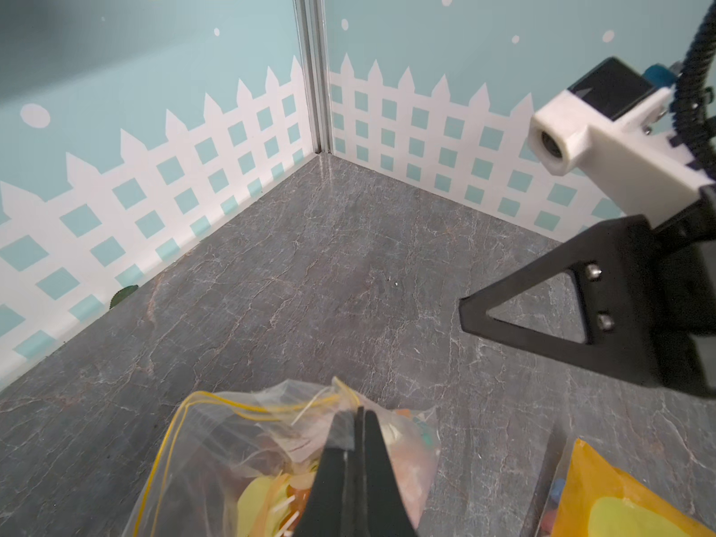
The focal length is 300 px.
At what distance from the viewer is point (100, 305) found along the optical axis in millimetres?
410

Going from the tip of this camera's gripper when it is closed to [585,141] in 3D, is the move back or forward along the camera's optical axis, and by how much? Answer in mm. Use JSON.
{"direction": "forward", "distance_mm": 36}

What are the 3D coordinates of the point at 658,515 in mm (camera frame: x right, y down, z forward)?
(226, 174, 235)

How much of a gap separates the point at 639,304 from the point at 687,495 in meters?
0.264

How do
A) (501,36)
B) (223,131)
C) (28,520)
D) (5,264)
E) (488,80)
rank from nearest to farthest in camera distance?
1. (28,520)
2. (5,264)
3. (501,36)
4. (488,80)
5. (223,131)

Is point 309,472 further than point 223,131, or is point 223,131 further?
point 223,131

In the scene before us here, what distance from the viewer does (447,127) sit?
0.486 m

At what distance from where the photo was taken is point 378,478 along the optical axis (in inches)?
2.71

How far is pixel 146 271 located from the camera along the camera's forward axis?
0.445 m

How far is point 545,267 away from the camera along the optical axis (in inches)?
5.70

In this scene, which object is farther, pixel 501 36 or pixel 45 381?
pixel 501 36

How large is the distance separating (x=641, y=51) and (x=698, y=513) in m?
0.409

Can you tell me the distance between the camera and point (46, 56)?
0.278 metres

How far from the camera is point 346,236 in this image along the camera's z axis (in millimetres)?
458

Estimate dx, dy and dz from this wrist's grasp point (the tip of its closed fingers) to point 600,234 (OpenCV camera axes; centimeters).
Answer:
(10.8, -6.2, 3.7)

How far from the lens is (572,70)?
1.173ft

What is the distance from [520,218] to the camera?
51.1 cm

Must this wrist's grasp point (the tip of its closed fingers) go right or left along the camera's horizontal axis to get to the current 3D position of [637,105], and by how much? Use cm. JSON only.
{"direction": "right", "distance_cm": 12.0}

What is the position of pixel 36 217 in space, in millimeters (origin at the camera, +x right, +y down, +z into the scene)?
(-350, -52, 319)

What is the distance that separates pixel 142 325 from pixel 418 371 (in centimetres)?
33.4

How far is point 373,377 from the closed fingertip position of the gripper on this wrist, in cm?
23.8

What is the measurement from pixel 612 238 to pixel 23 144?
0.482m

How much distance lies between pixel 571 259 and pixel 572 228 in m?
0.409

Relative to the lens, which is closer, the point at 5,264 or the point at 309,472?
the point at 309,472

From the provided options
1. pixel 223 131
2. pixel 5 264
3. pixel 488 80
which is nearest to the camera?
pixel 5 264

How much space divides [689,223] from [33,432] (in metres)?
0.505

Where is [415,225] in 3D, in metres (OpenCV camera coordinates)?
(0.090, -0.065, 0.473)
